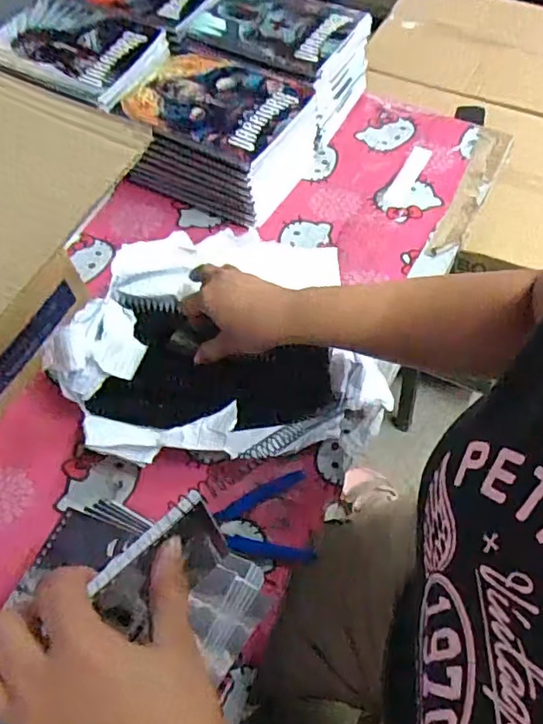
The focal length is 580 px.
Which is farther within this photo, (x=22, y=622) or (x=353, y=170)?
(x=353, y=170)

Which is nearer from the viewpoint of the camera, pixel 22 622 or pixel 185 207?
pixel 22 622

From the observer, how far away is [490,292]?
0.445 metres

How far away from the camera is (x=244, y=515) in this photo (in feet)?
1.801

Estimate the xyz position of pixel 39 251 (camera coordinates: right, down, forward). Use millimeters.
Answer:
(-143, -68, 395)

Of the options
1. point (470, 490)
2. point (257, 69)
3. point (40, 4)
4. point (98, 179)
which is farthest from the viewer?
point (40, 4)

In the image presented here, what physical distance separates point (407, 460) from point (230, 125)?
86.2cm

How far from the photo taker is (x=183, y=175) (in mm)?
741

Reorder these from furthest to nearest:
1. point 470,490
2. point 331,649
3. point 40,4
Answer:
point 40,4, point 331,649, point 470,490

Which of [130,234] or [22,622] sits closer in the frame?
[22,622]

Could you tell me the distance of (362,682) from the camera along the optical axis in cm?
52.0

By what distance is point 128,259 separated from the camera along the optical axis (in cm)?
63.0

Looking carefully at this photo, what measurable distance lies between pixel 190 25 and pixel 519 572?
0.797m

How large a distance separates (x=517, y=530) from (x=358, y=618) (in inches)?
14.09

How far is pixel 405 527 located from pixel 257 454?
0.174 metres

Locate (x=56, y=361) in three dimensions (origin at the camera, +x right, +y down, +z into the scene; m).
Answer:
(-0.197, 0.002, 0.575)

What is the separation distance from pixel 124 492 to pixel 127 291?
0.682 feet

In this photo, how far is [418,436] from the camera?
53.44 inches

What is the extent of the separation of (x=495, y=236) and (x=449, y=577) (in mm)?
838

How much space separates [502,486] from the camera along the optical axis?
242 millimetres

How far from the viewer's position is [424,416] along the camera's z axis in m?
1.366

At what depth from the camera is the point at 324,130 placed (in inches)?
32.01

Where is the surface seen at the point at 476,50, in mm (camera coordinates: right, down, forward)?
(439, -655, 1222)
